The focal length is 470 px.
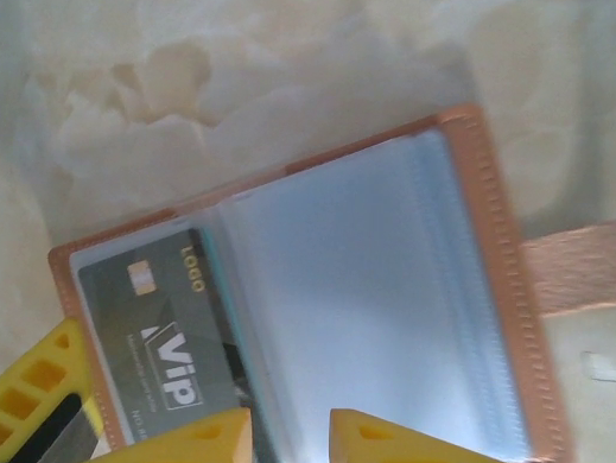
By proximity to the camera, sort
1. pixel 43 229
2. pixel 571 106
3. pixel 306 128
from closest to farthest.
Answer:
pixel 571 106, pixel 306 128, pixel 43 229

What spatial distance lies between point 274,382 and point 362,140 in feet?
0.264

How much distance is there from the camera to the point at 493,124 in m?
0.130

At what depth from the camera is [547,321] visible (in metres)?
0.129

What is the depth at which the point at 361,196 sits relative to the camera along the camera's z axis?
13.5cm

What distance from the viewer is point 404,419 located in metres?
0.136

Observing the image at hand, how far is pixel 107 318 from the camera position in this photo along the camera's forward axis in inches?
6.47

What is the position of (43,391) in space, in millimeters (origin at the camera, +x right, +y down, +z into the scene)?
(-77, 46, 129)

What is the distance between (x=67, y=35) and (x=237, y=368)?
137mm

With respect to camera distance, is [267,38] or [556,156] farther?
[267,38]

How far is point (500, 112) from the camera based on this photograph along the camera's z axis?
5.10 inches

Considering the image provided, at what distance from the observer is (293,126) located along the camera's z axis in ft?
0.484

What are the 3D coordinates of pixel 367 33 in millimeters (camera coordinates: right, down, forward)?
(17, -57, 139)

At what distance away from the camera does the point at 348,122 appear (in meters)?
0.142

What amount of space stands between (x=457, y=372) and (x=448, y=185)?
2.05 inches

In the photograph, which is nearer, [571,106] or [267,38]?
[571,106]

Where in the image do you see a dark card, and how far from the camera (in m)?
(164, 346), 0.159 m
